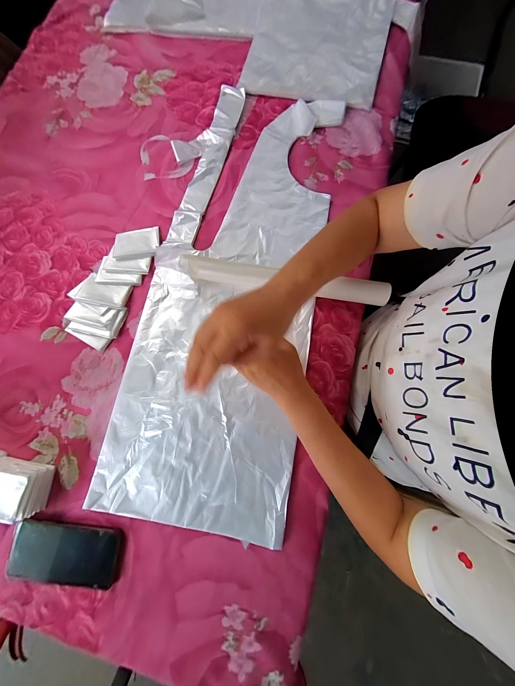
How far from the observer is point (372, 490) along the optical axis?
0.258 m

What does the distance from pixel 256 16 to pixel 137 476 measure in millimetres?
1031

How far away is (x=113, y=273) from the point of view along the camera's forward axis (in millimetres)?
411

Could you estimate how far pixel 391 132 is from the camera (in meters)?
0.469

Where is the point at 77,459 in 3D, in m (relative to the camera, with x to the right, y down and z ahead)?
(-0.293, 0.190, 0.355)

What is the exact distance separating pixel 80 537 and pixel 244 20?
3.653ft

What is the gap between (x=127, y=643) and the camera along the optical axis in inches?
11.88

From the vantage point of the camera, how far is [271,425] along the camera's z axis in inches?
14.06

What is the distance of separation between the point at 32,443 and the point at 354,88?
3.086 ft

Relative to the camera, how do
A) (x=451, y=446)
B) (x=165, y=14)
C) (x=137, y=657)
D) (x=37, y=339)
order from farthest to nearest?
(x=165, y=14) → (x=37, y=339) → (x=137, y=657) → (x=451, y=446)

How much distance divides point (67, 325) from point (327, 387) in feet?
1.533

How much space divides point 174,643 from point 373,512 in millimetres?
335

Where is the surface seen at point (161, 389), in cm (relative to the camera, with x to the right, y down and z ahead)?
(-16.2, 7.9, 36.9)

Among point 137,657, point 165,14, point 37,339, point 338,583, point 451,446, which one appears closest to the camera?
point 451,446

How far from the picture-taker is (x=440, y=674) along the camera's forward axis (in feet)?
2.456

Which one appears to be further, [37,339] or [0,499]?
[37,339]

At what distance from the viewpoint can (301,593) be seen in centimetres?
31.6

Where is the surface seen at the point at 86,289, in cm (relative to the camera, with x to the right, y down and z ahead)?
(-31.1, -9.8, 39.7)

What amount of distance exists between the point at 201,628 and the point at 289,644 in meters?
0.123

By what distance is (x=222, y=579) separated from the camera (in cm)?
31.9

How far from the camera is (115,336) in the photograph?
0.392m

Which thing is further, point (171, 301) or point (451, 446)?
point (171, 301)
